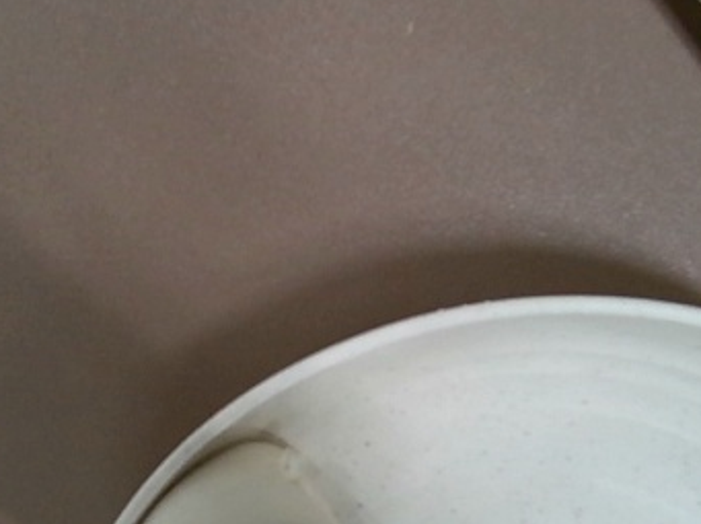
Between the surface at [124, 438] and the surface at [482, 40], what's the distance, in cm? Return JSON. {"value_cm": 10.5}
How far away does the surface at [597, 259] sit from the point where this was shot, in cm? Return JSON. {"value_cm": 16.2}
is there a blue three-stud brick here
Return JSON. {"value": false}
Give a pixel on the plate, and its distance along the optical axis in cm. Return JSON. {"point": [642, 514], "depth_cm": 16.1}
